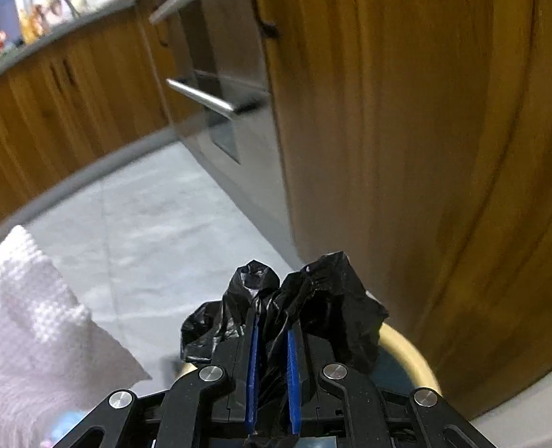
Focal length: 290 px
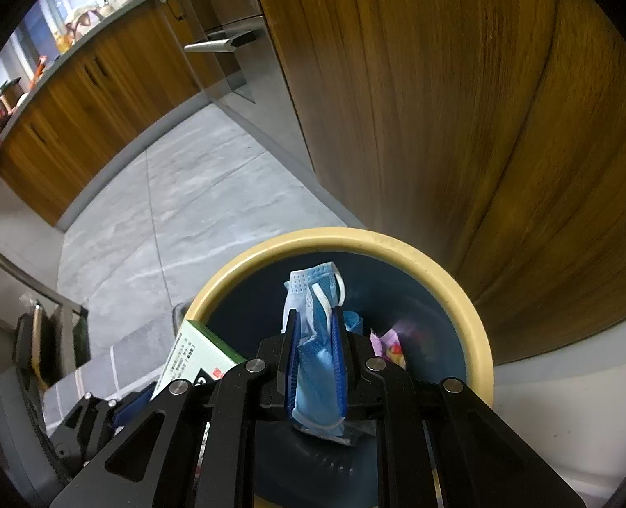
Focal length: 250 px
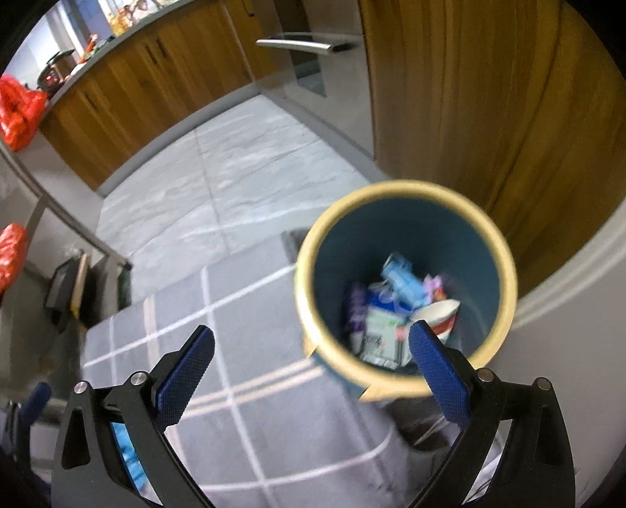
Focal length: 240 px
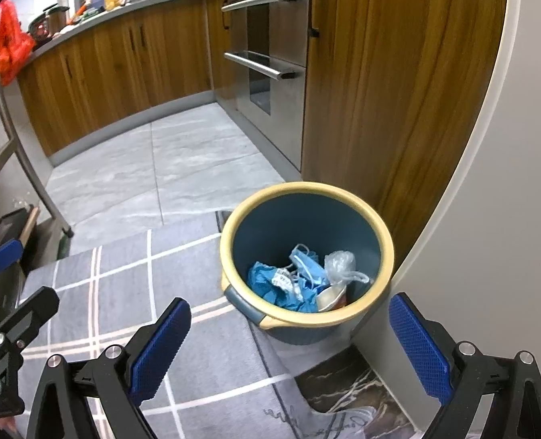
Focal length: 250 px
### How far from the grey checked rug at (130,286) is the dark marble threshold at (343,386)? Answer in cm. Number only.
45.7

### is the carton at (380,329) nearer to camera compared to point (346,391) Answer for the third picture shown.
no

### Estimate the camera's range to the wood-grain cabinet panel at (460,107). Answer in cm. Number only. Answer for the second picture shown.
12.0

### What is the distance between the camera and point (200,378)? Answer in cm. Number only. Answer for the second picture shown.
14.1

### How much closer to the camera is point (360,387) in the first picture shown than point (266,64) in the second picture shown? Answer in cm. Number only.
24.0

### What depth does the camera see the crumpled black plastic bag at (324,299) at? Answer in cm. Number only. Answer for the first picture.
11.9

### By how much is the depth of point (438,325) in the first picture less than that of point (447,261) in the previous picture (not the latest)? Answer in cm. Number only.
7.0

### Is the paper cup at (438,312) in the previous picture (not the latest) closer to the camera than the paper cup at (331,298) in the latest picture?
yes

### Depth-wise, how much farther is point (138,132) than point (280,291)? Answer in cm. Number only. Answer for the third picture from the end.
72.4

